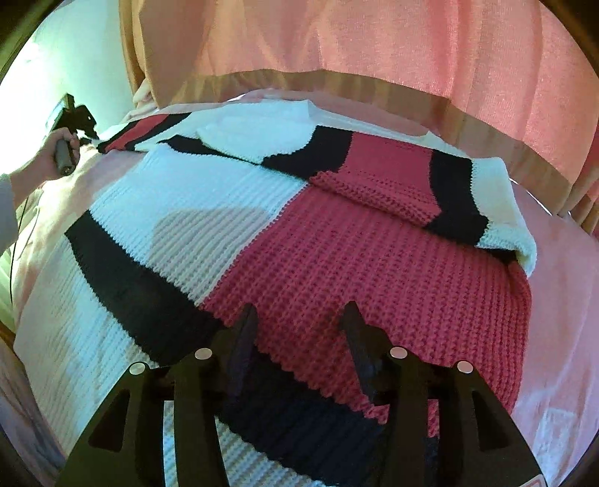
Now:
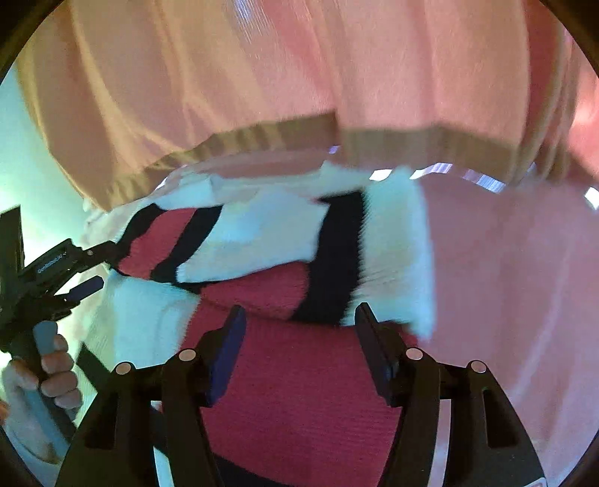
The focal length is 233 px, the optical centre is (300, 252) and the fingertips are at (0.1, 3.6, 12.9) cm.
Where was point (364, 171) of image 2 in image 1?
[464, 151]
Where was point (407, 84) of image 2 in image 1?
[516, 102]
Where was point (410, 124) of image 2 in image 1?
[507, 131]
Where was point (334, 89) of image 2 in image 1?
[461, 80]
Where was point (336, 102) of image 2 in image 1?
[455, 91]
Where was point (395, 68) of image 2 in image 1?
[512, 87]
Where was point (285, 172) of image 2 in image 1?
[386, 126]
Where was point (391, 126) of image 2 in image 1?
[494, 126]
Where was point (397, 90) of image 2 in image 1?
[508, 102]
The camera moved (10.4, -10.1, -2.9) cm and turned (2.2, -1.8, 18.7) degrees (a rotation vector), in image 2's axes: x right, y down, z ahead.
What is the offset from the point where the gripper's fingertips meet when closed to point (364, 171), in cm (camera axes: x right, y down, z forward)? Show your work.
Match in image 1: (464, 151)
Lens distortion: too large to triangulate
Estimated depth ~ 28.3 cm
Right of the camera ~ 8.4 cm
Down from the camera ~ -10.6 cm
From the fingertips = (right, down, depth) - fingertips = (8.4, -10.6, 28.3) - (0.1, 3.6, 12.9) = (8.3, -14.2, 15.4) cm
Is that point where the fingertips would close? no
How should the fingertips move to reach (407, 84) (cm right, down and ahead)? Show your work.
Match in image 1: (516, 102)
Lens distortion: too large to triangulate
Estimated depth ~ 19.0 cm
Right of the camera ~ 12.1 cm
Down from the camera ~ -19.0 cm
From the fingertips = (right, down, depth) - fingertips = (12.1, -19.0, 19.0) - (0.1, 3.6, 12.9) = (12.0, -22.6, 6.1) cm
Is that point where the fingertips would close? no
